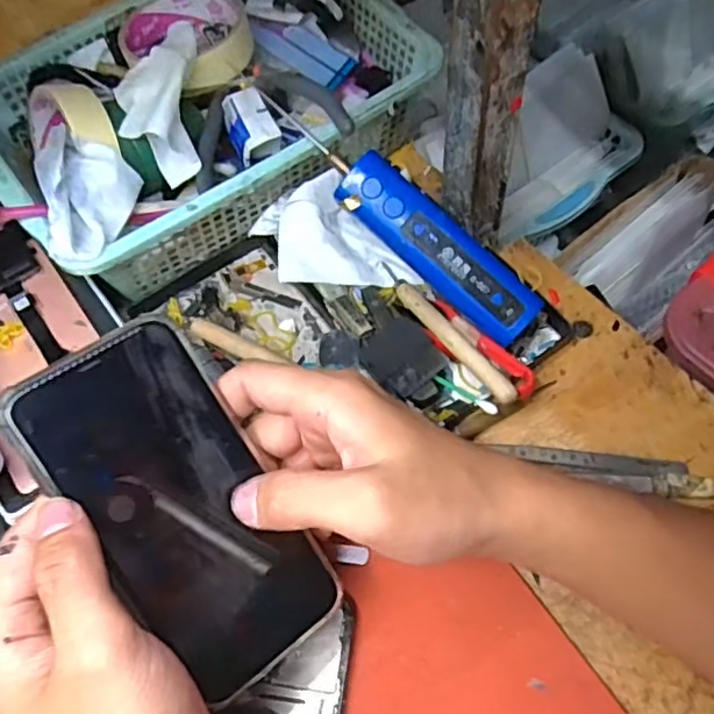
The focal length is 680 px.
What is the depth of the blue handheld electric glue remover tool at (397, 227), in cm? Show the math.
Edge pixels: (277, 110), (527, 331)
True size parallel to the image plane ≈ 18.7 cm
Size in the image = √((527 − 277)² + (331 − 110)²) = 334 px
Distance from the camera = focal length × true size ÷ size in the image = 680 × 18.7 ÷ 334 = 38.1 cm
